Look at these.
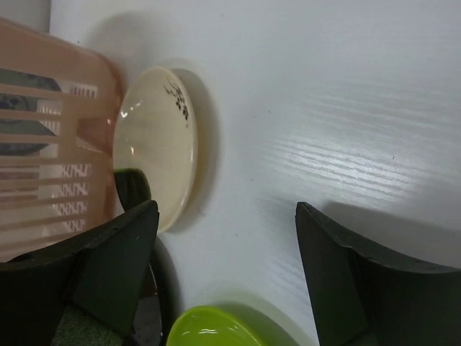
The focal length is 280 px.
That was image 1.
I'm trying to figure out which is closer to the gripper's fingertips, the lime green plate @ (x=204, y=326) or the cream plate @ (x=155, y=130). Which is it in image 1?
lime green plate
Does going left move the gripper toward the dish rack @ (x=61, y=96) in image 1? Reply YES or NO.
YES
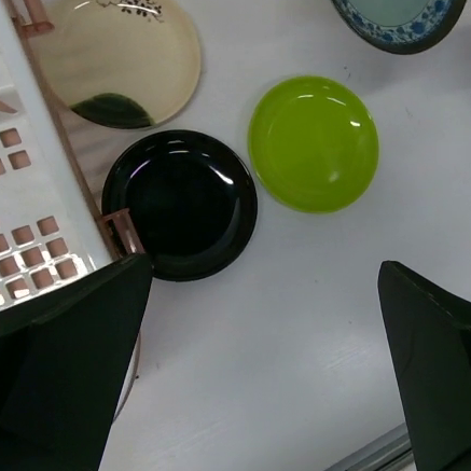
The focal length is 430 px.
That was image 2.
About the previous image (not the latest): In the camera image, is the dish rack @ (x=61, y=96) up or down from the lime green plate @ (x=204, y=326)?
up
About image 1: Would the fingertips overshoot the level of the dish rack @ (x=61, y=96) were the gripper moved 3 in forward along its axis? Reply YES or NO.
NO
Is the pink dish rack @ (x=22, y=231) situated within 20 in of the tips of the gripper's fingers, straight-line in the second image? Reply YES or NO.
YES
